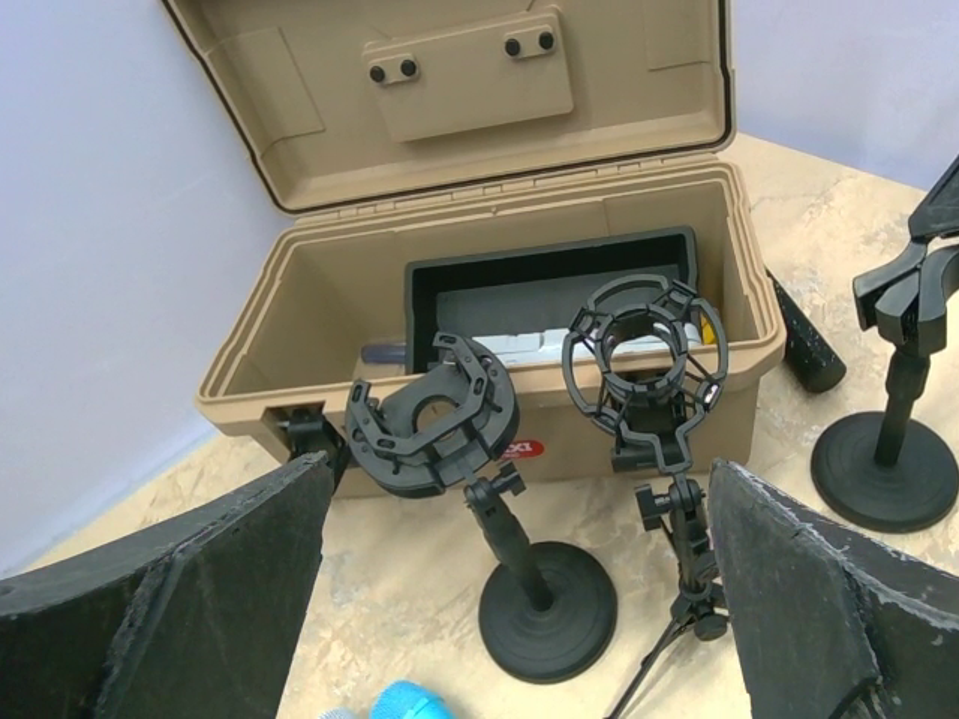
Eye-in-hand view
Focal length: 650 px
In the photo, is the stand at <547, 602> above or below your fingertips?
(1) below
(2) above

1

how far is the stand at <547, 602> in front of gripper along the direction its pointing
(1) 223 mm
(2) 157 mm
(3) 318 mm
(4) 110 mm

4

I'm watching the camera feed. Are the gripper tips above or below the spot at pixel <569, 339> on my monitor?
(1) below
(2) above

1

